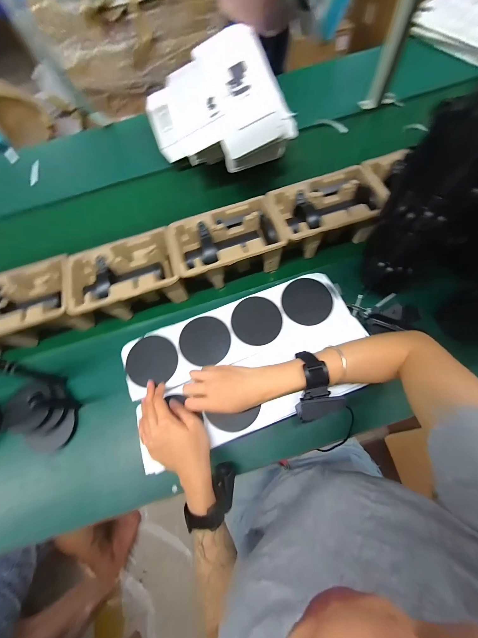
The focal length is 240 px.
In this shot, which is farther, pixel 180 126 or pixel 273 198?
pixel 180 126

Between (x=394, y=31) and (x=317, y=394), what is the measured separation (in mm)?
941

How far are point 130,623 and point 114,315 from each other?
1186 millimetres

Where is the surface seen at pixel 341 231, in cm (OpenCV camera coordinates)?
(24.8, -21.1, 56.9)

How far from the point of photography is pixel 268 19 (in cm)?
83.7

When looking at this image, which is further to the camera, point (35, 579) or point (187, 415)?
point (35, 579)

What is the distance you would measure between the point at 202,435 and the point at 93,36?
6.959 feet

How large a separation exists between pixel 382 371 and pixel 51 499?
2.085 ft

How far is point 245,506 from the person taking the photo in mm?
527

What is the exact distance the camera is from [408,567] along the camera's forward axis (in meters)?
0.175

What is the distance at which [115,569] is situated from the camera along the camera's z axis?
92.9cm

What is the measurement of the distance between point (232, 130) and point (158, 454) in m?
0.736

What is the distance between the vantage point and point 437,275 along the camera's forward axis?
42.2 centimetres

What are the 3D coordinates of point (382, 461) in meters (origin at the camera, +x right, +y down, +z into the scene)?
(0.421, 0.415, 0.693)

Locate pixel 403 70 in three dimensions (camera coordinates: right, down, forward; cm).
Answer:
(73.1, -110.2, 103.2)

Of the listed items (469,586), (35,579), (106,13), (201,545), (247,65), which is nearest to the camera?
(469,586)

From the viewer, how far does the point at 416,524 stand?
0.637 ft

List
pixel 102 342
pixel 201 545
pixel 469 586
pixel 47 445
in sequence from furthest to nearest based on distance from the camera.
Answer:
pixel 102 342
pixel 47 445
pixel 201 545
pixel 469 586

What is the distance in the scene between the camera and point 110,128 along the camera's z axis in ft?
2.988

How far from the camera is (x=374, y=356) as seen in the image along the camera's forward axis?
338 mm

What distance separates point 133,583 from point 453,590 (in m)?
1.290

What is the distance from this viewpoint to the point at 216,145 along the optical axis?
638mm

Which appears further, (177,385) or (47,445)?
(47,445)
